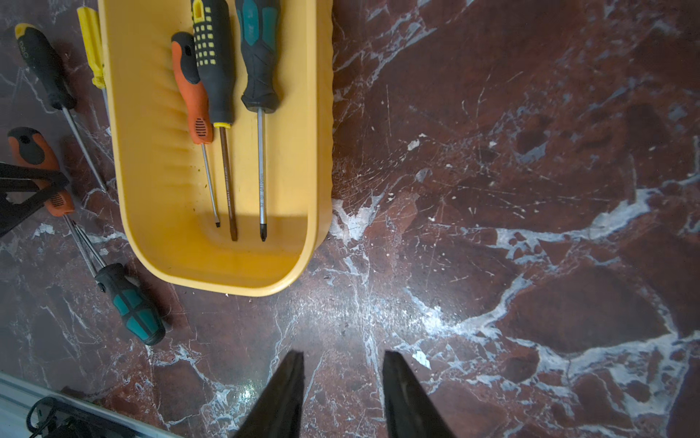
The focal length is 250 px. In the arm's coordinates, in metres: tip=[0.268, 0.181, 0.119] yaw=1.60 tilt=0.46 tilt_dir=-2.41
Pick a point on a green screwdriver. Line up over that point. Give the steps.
Green screwdriver: at (132, 307)
Where the gripper would land: (385, 269)
Gap right in the image ~ -0.265 m
Gap up in the image ~ -0.059 m
Image right, in the arm's axes = (cos(yaw), sin(yaw)) = (cos(1.60), sin(1.60)) = (-0.029, 1.000)
Image up, in the arm's axes = (-sin(yaw), cos(yaw)) = (-1.000, -0.029)
Move = gap right * image right + gap up * image up = -0.265 * (-0.029, 1.000) + (-0.059) * (-1.000, -0.029) = (0.067, -0.263) m
Goal = tip + move = (0.268, 0.181) + (0.067, -0.263) = (0.335, -0.082) m
Distance to move = sqrt(0.067**2 + (-0.263)**2) = 0.271 m
Lined up already (within 0.02 m)? 0.271 >= 0.02, so no
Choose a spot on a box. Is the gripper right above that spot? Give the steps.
Box: at (159, 170)
Where the gripper would land: (385, 269)
Gap right in the image ~ -0.188 m
Gap up in the image ~ 0.075 m
Image right, in the arm's axes = (cos(yaw), sin(yaw)) = (cos(1.60), sin(1.60)) = (-0.029, 1.000)
Image up, in the arm's axes = (-sin(yaw), cos(yaw)) = (-1.000, -0.029)
Move = gap right * image right + gap up * image up = -0.188 * (-0.029, 1.000) + 0.075 * (-1.000, -0.029) = (-0.070, -0.190) m
Goal = tip + move = (0.268, 0.181) + (-0.070, -0.190) = (0.198, -0.009) m
Distance to move = sqrt((-0.070)**2 + (-0.190)**2) = 0.202 m
Lined up (within 0.02 m)? 0.202 >= 0.02, so no
